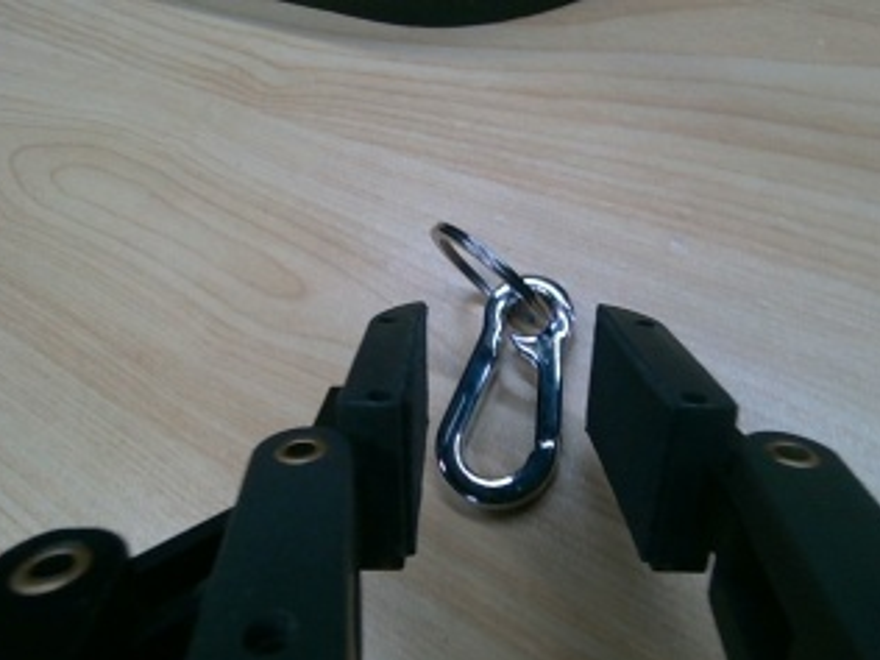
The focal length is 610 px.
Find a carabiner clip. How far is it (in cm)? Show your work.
Pixel: (494, 494)
Opposite edges: (460, 384), (562, 401)
Apparent size = sqrt((562 - 460)^2 + (401 - 384)^2) = 103 px
Actual size ≈ 2.0 cm
Depth = focal length * actual size / apparent size = 610 * 2.0 / 103 = 11.8 cm
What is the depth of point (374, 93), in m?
0.177
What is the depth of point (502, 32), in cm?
18.0
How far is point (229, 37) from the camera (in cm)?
20.3
